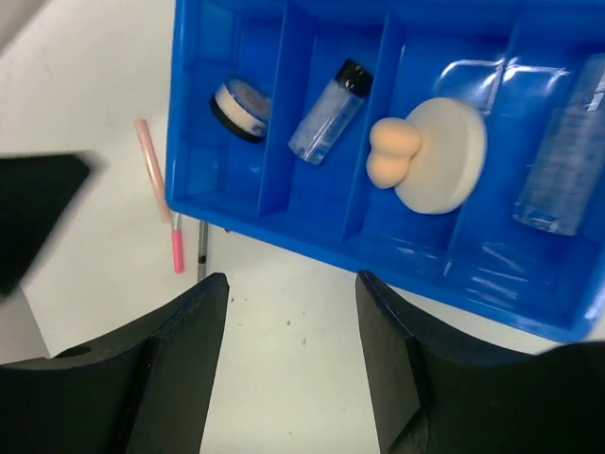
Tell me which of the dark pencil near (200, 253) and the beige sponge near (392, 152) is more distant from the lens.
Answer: The more distant is the dark pencil.
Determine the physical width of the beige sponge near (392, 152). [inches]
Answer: I'd estimate 1.4 inches.
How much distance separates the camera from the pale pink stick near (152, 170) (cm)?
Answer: Around 46.2 centimeters.
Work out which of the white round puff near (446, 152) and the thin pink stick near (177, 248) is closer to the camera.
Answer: The white round puff, it seems.
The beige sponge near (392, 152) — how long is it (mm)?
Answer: Probably 53 millimeters.
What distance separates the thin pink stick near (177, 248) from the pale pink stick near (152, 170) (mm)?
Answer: I get 101 millimeters.
